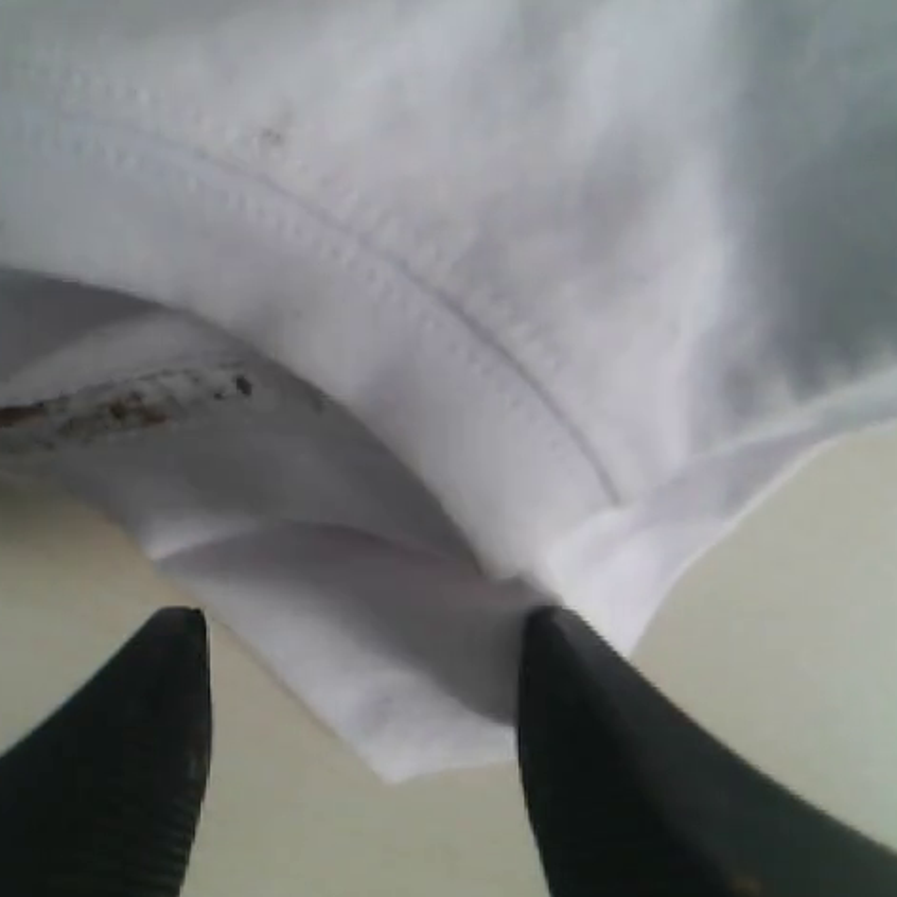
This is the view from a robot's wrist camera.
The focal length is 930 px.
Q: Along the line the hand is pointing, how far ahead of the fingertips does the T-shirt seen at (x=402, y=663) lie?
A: 2.0 centimeters
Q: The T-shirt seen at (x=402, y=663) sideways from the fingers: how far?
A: Right 0.5 centimeters
